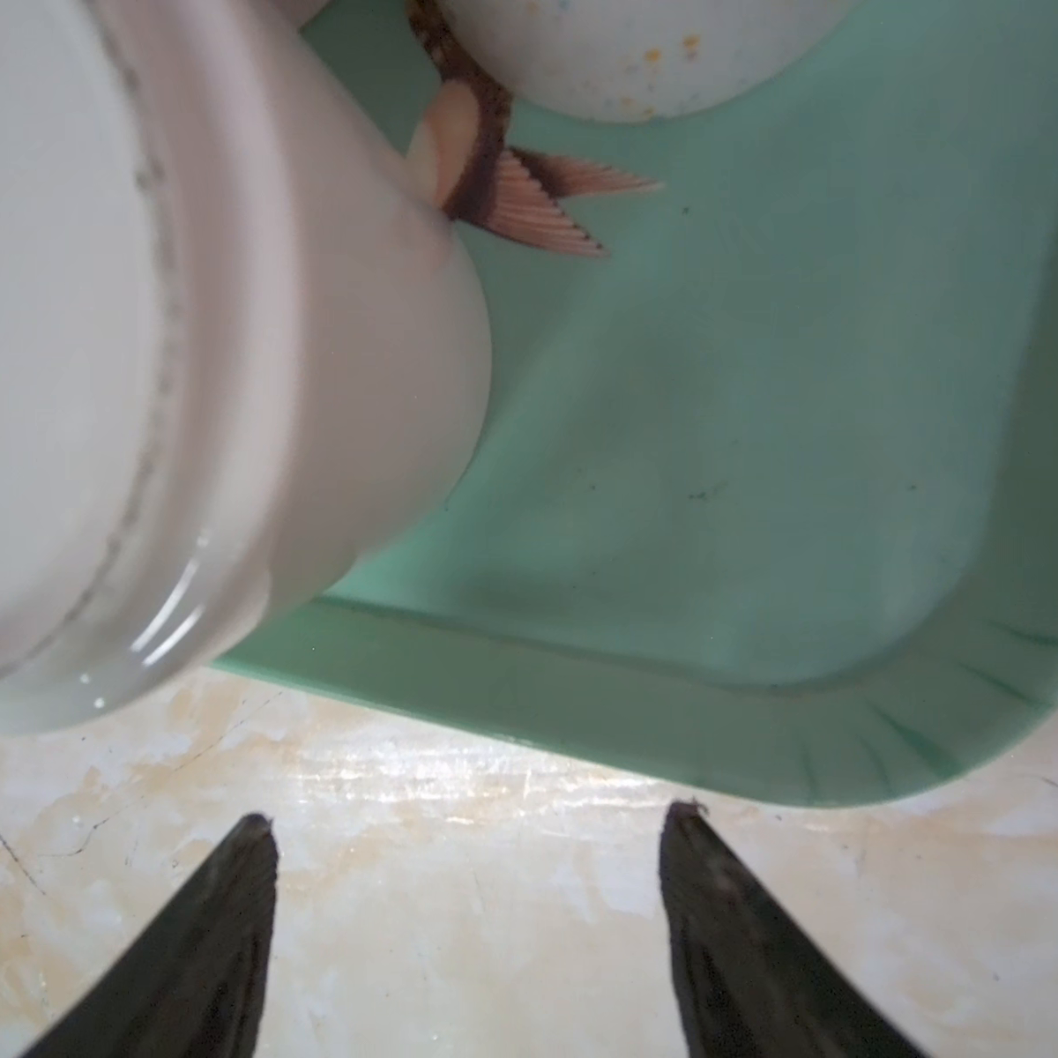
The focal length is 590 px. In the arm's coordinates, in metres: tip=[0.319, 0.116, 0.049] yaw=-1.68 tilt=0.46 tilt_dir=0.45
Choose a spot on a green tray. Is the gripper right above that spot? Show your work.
Green tray: pixel (832, 549)
Going straight down, the gripper lands at: (516, 731)
Offset right in the picture ≈ 0.061 m
Offset up in the picture ≈ 0.042 m
Picture right, in the arm's axes = (cos(yaw), sin(yaw)) = (cos(-1.68), sin(-1.68)) = (-0.109, -0.994)
Picture up, in the arm's axes = (-sin(yaw), cos(yaw)) = (0.994, -0.109)
Move = offset right × picture right + offset up × picture up = 0.061 × (-0.109, -0.994) + 0.042 × (0.994, -0.109) = (0.035, -0.065) m
Target = tip + move = (0.319, 0.116) + (0.035, -0.065) = (0.354, 0.051) m
Distance to move = √(0.035² + (-0.065)²) = 0.074 m
Lined up (within 0.02 m)? 0.074 ≥ 0.02, so no
